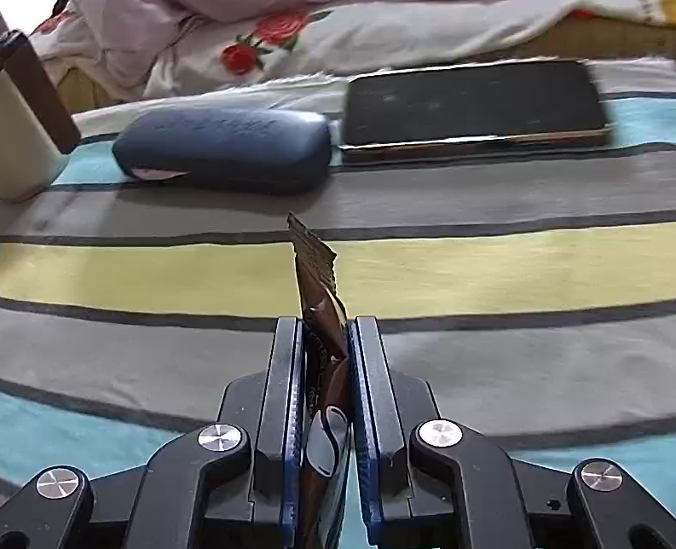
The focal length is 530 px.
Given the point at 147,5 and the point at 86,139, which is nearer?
the point at 86,139

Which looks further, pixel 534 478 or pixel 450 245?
pixel 450 245

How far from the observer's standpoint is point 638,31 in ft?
1.844

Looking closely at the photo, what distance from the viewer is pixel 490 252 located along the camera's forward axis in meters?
0.229

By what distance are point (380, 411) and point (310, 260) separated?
6.1 cm

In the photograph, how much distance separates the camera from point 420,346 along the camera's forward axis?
8.21 inches

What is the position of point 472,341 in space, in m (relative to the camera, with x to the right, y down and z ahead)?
(0.053, 0.027, 0.204)

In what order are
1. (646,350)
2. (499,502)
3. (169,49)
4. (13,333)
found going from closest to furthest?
1. (499,502)
2. (646,350)
3. (13,333)
4. (169,49)

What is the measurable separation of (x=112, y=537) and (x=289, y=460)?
0.100 feet

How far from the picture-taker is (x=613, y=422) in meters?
0.167

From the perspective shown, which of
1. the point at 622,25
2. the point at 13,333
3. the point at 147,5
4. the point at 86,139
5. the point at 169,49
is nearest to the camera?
the point at 13,333

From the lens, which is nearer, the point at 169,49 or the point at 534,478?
the point at 534,478

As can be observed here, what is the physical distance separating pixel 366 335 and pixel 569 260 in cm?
14.0

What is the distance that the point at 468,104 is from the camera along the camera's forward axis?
0.945 feet

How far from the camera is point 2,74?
27.7 centimetres

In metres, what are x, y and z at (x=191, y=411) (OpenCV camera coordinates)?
(-0.060, 0.058, 0.210)

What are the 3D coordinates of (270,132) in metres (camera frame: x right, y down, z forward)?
(-0.037, -0.078, 0.281)

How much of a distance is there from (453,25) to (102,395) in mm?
607

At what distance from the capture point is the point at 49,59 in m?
0.709

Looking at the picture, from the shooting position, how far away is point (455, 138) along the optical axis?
10.80 inches

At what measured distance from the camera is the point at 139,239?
0.284 m

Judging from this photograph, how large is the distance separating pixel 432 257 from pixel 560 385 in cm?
8.3
